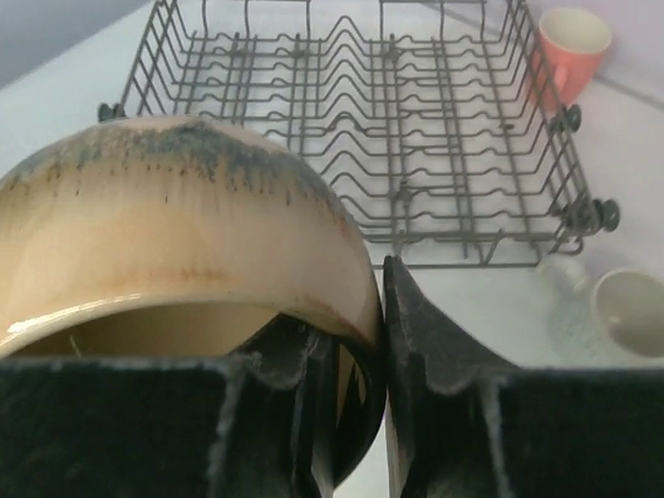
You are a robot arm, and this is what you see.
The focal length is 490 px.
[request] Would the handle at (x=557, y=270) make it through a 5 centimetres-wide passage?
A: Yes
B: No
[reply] A
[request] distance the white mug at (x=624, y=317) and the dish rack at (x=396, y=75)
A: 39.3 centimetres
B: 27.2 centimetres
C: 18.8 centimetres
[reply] A
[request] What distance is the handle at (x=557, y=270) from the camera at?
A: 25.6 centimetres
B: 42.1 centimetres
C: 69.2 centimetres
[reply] B
